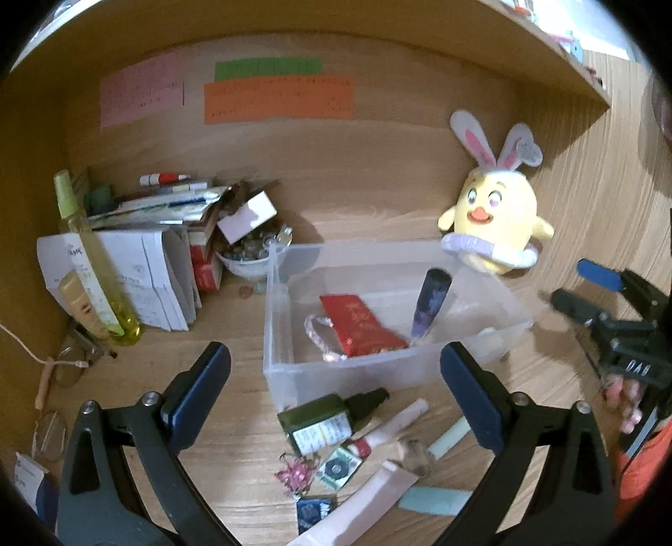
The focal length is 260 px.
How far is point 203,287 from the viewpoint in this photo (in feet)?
1.002

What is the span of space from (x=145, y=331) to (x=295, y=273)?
0.710 ft

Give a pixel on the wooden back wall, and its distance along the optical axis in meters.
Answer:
(357, 168), 0.374 meters

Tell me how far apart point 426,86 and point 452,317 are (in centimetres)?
34.9

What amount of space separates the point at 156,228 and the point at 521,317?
38.1cm

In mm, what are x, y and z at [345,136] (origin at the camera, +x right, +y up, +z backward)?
(13, 196, -340)

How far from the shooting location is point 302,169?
0.356m

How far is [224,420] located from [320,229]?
318mm

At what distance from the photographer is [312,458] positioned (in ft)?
0.571

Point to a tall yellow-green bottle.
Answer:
(95, 261)

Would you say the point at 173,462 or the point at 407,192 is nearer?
the point at 173,462

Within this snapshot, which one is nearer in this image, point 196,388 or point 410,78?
point 196,388

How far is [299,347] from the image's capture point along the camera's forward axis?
26.8 cm

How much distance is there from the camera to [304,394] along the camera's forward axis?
0.655ft

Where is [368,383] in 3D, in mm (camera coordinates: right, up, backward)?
(28, -96, -205)

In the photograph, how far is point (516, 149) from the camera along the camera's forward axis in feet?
1.055

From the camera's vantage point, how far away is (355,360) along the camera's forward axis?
175 millimetres

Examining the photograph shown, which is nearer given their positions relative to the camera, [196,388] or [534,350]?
[196,388]

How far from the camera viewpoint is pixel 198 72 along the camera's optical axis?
9.02 inches

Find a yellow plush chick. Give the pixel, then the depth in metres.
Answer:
(496, 219), 0.326 metres
